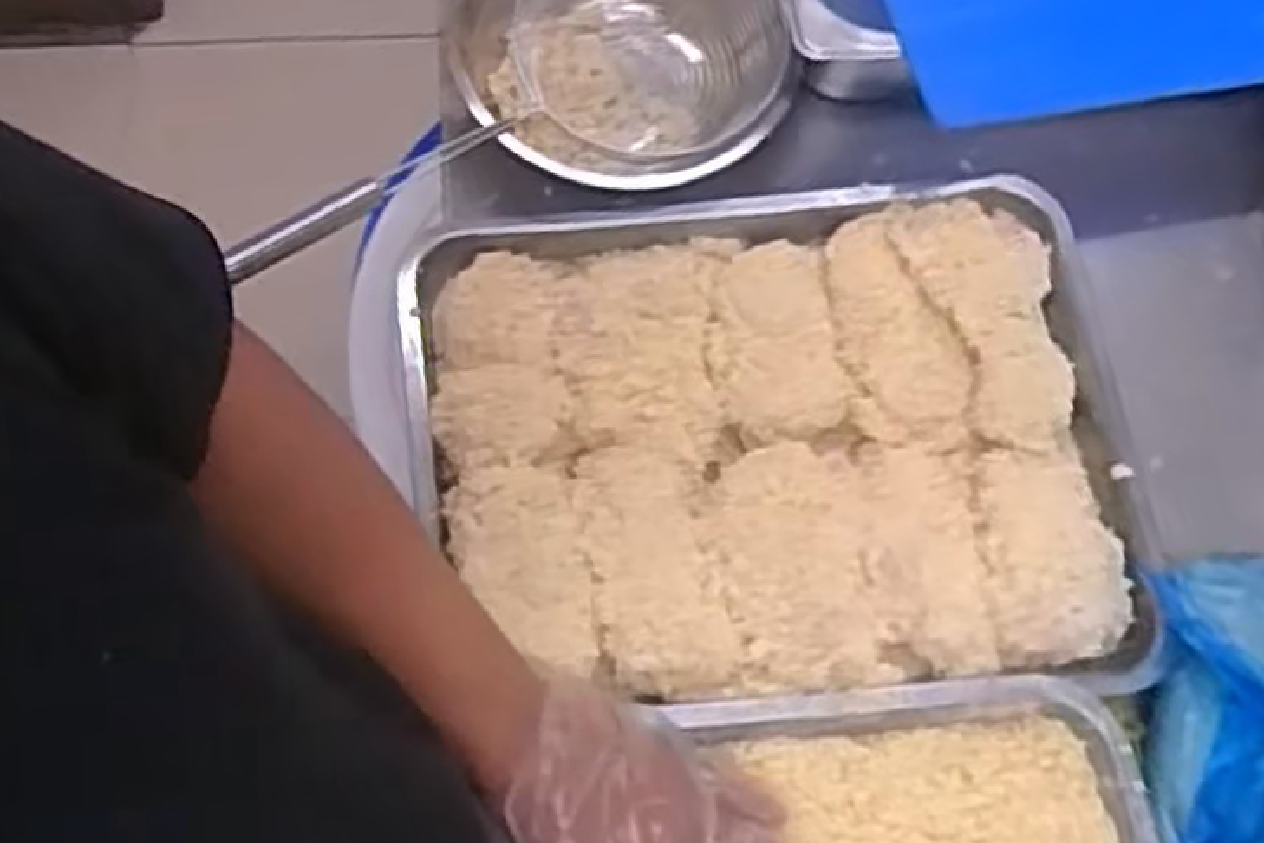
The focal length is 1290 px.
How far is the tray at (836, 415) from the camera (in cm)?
69.8
